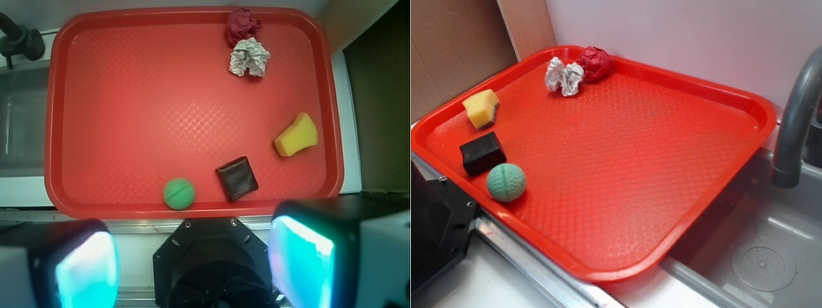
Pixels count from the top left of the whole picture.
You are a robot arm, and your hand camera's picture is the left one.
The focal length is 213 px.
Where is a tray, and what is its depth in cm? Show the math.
Pixel: (160, 102)
Endpoints: (47, 115), (336, 109)
Apparent span = sqrt((336 - 47)^2 + (115 - 109)^2) = 289 px
Real span: about 40.0 cm
Distance = focal length * real span / apparent span = 213 * 40.0 / 289 = 29.5 cm
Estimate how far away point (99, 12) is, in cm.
29.5
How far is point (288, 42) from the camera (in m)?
0.31
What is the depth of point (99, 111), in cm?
29.0
